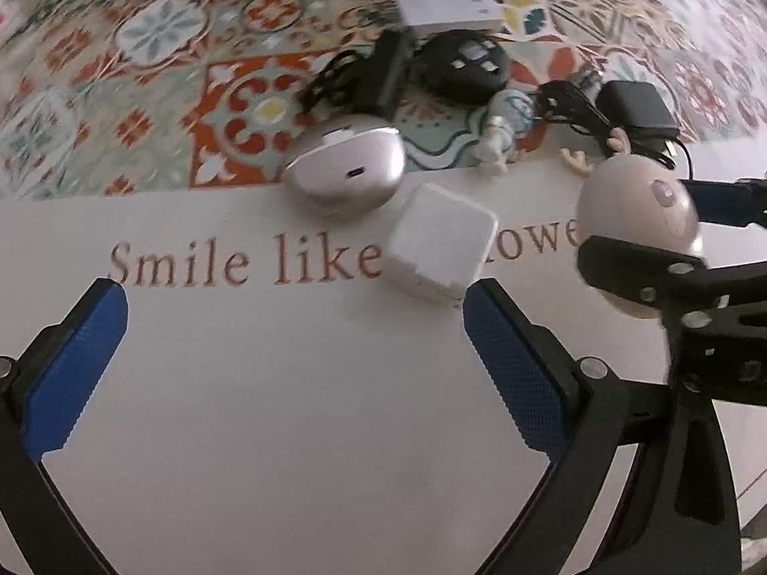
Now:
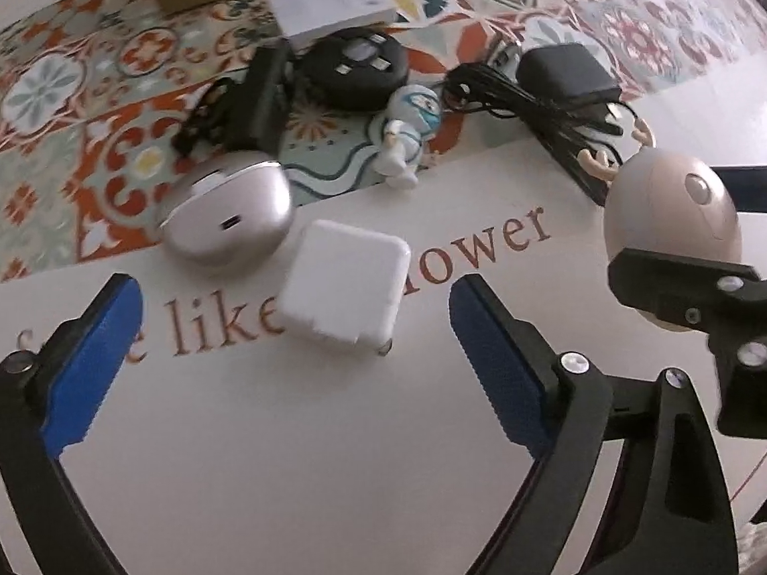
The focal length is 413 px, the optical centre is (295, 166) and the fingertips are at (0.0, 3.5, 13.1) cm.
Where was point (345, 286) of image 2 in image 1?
[446, 241]
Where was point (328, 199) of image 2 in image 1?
[430, 171]
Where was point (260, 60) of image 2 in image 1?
[386, 41]
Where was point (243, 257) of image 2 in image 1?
[355, 206]
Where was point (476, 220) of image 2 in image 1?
[547, 213]
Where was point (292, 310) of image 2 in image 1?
[399, 254]
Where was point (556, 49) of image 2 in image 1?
[631, 85]
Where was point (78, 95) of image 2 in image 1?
[200, 39]
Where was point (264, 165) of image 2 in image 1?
[386, 131]
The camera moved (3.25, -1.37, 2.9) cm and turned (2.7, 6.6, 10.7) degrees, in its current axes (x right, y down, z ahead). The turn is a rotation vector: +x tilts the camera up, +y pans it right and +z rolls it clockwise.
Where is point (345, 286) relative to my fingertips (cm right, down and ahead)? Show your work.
Same point in image 1: (446, 241)
Lens distortion: too large to triangulate
Estimated depth ≈ 14.2 cm
Right of the camera ≈ 1.8 cm
Down from the camera ≈ 4.3 cm
From the fingertips = (right, down, depth) − fingertips = (1.8, 4.3, 14.2) − (0.0, 3.5, 13.1) = (1.8, 0.8, 1.1) cm
Between the fingers? maybe
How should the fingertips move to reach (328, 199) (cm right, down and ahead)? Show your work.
Same point in image 1: (430, 171)
Lens distortion: too large to triangulate
Estimated depth ≈ 19.4 cm
Right of the camera = (x − centre x) × depth / focal length = (328 − 295) × 19.4 / 413 = 1.6 cm
Down from the camera = (y − centre y) × depth / focal length = (199 − 166) × 19.4 / 413 = 1.6 cm
From the fingertips = (right, down, depth) − fingertips = (1.6, 1.6, 19.4) − (0.0, 3.5, 13.1) = (1.6, -1.9, 6.3) cm
Between the fingers? no
